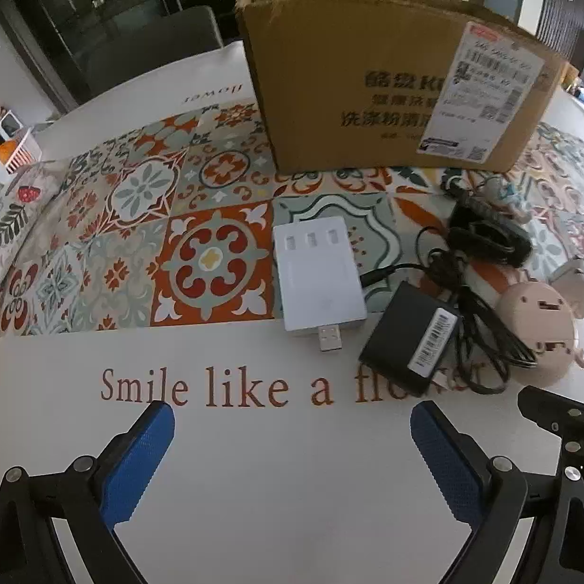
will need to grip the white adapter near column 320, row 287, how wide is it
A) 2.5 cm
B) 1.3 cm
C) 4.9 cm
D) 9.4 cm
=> C)
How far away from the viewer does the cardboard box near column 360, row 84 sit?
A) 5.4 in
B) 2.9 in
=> A)
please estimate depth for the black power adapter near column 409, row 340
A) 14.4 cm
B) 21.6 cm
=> A)
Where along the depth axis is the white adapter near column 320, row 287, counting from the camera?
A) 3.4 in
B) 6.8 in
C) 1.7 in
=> B)
